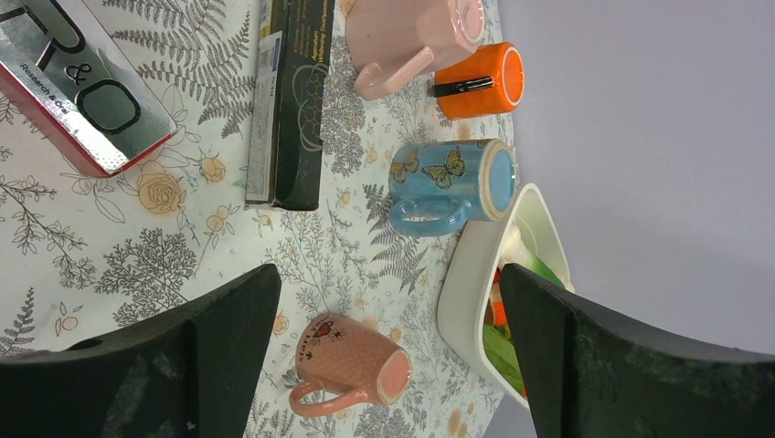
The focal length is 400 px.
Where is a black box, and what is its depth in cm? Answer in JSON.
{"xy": [297, 20], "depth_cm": 27.6}
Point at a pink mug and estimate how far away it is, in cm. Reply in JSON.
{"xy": [354, 365], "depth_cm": 32.1}
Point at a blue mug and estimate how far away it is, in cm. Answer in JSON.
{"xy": [453, 177], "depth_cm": 38.9}
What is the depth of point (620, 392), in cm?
7.2
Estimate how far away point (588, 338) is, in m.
0.08
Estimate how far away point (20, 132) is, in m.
0.20
